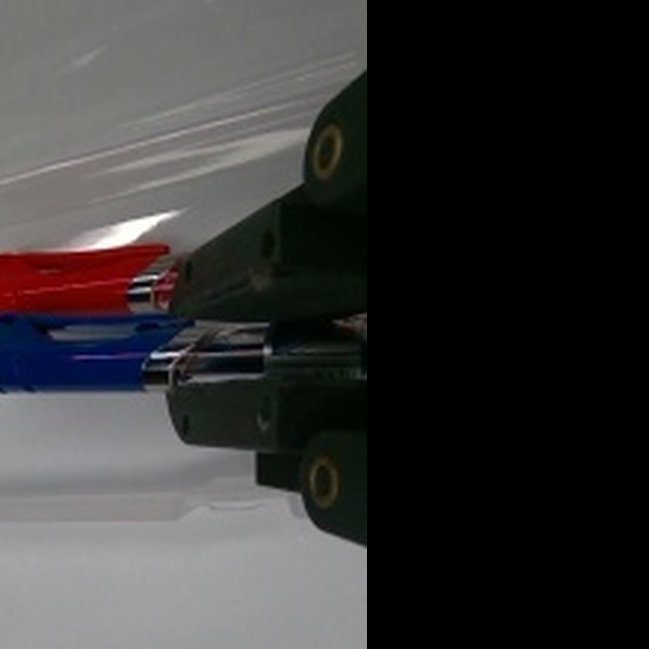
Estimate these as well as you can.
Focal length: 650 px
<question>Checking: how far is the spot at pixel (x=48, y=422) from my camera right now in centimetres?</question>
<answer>~15.3 centimeters</answer>
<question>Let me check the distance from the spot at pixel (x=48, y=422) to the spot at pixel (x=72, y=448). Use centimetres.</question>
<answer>~0.9 centimeters</answer>
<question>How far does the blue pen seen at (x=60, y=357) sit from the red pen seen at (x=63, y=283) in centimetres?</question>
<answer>~1.6 centimeters</answer>
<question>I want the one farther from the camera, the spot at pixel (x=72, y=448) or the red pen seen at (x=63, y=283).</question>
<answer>the spot at pixel (x=72, y=448)</answer>
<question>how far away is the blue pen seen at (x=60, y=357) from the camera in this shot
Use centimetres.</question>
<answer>~11.9 centimeters</answer>
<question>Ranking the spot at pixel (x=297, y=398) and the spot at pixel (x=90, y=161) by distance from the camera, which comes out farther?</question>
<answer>the spot at pixel (x=90, y=161)</answer>
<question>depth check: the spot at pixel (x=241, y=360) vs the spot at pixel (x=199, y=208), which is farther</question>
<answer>the spot at pixel (x=199, y=208)</answer>
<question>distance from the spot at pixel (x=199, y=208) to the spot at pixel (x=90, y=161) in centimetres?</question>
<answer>~3.0 centimeters</answer>
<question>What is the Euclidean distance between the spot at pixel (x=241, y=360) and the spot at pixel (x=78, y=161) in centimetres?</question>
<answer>~7.8 centimeters</answer>
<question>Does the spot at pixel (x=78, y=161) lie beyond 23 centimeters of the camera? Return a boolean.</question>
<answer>false</answer>
